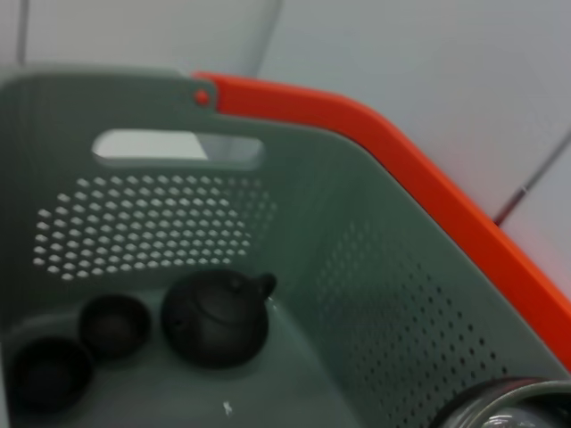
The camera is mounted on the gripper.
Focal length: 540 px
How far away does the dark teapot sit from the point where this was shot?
About 36.9 cm.
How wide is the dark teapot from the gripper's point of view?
About 7.6 cm.
